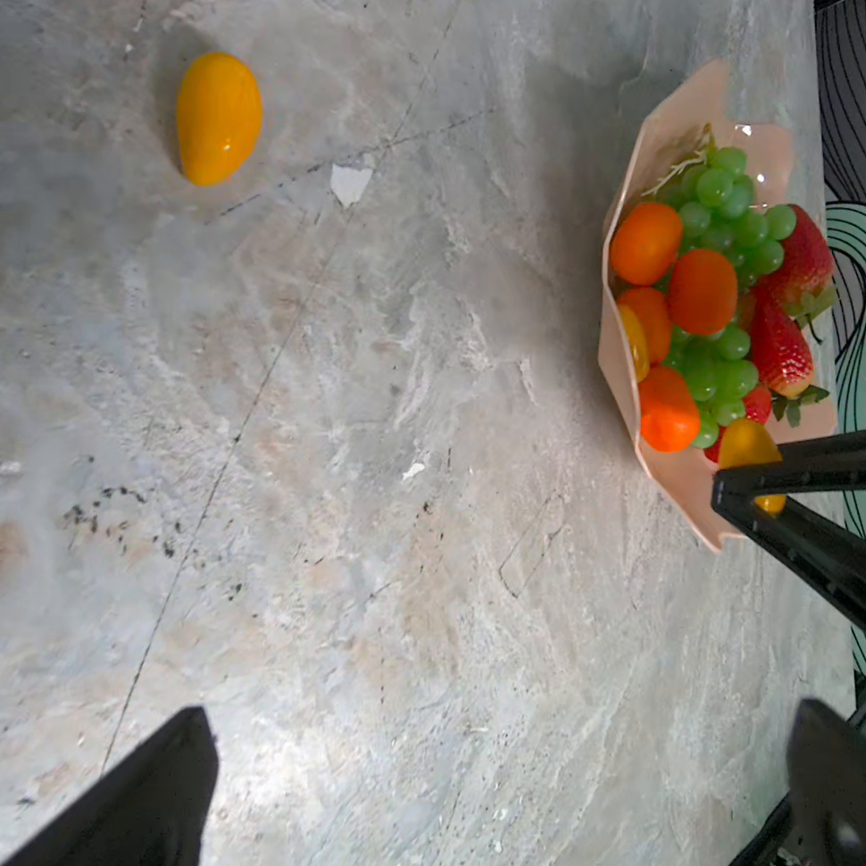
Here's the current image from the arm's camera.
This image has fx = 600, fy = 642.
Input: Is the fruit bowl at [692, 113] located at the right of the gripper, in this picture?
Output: Yes
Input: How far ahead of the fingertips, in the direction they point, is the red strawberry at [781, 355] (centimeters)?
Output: 25.4
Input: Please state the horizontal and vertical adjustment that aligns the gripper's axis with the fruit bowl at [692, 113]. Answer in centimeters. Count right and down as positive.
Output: (10.3, -6.3)
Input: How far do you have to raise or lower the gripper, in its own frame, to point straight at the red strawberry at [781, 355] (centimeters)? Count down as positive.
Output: 5.5
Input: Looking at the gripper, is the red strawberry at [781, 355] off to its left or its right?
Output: right
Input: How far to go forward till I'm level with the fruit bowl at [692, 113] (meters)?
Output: 0.293
